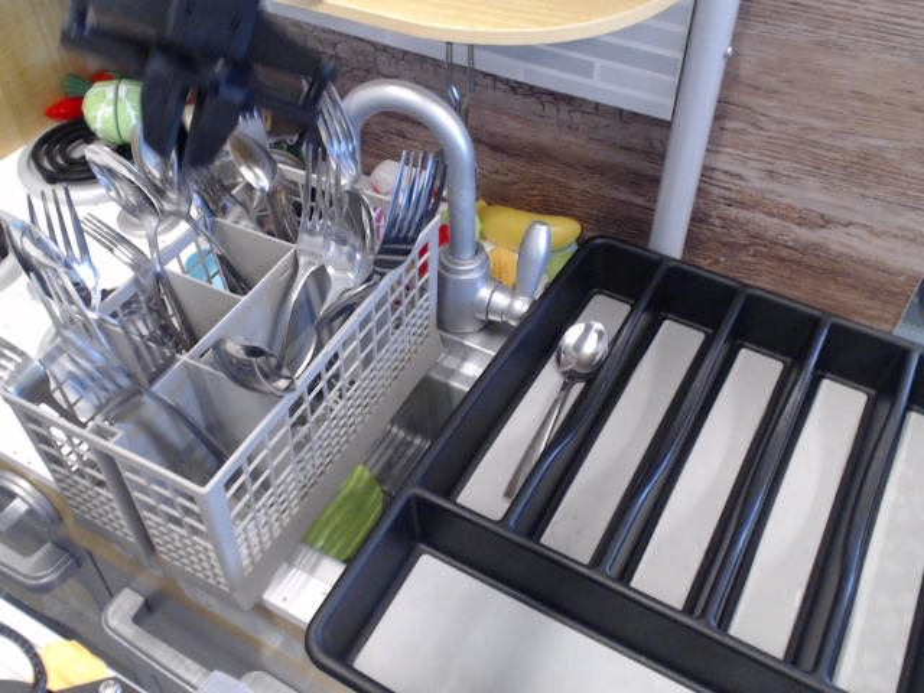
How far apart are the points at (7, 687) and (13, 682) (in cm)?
0.2
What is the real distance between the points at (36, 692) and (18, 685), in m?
0.007
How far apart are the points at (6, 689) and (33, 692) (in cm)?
0.9
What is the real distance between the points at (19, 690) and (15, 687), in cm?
0.2
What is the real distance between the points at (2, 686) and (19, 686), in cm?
0.5
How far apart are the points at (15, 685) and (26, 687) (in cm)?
0.4
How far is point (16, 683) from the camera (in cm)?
26.1
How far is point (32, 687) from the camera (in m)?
0.260
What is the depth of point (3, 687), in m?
0.260
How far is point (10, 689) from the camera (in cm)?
26.0
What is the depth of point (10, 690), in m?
0.259
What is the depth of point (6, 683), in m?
0.261
